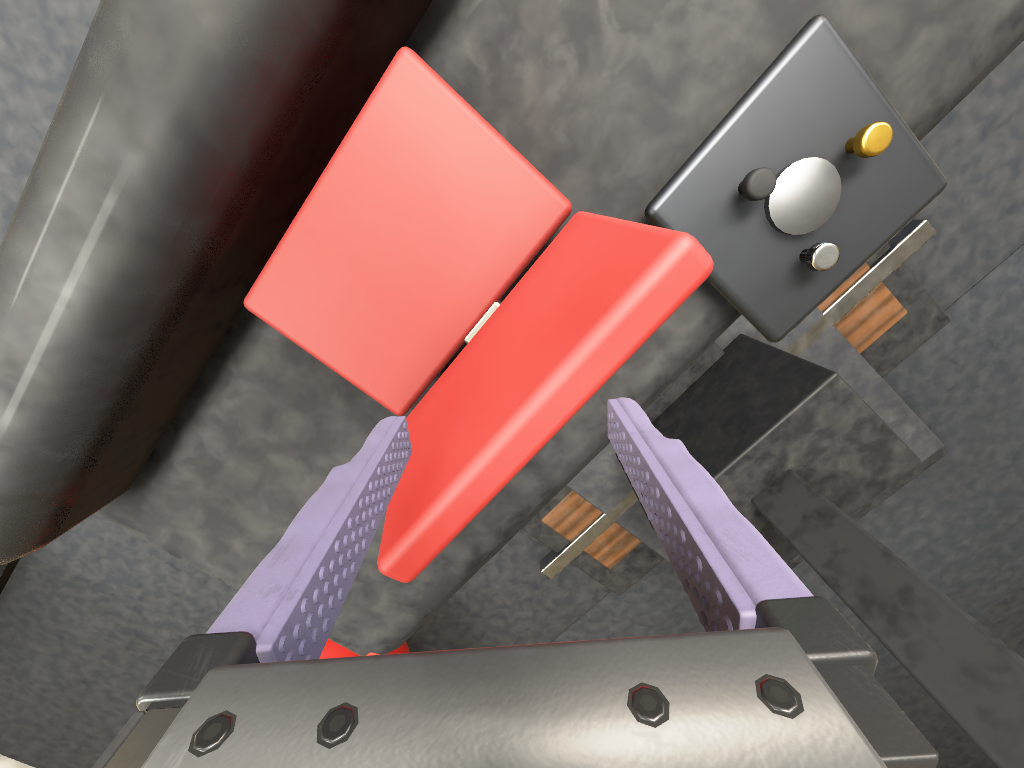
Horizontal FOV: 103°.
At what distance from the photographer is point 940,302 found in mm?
1288

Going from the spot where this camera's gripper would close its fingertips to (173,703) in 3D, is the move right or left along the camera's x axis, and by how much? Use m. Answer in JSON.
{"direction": "left", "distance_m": 0.049}

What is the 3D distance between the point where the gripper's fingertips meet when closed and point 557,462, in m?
0.392

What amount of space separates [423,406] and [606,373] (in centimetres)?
20.9

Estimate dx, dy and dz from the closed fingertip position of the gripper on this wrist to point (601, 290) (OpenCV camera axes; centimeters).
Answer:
(5.0, -6.7, 5.2)

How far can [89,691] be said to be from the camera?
1.843 m

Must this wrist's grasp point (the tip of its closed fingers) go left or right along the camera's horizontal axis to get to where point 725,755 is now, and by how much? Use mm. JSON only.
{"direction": "right", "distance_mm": 24}

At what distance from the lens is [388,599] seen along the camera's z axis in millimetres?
621

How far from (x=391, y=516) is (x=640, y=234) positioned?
23.5 cm

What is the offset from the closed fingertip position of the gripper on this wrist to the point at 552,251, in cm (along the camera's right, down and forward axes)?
(3.4, -12.4, 16.1)

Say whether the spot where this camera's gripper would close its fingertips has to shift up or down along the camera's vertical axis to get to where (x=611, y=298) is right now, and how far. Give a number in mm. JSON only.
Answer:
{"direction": "up", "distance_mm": 60}

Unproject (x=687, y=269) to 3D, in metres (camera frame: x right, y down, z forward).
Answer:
(0.082, -0.054, 0.192)

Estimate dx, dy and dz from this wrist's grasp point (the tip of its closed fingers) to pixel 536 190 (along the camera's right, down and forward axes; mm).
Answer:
(22, -179, 173)

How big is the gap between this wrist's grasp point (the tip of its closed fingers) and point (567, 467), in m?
0.404

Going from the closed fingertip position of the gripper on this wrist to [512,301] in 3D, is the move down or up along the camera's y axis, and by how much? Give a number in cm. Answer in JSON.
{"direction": "up", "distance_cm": 8.5}

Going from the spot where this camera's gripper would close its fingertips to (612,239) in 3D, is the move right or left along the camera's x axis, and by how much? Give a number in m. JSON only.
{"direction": "right", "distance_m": 0.062}

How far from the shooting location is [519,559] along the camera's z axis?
63.59 inches

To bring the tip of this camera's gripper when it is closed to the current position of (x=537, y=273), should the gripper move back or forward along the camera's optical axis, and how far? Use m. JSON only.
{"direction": "forward", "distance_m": 0.159}

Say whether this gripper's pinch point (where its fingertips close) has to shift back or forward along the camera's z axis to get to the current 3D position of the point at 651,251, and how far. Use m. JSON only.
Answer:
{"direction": "forward", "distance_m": 0.033}

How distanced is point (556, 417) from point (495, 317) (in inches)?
6.19
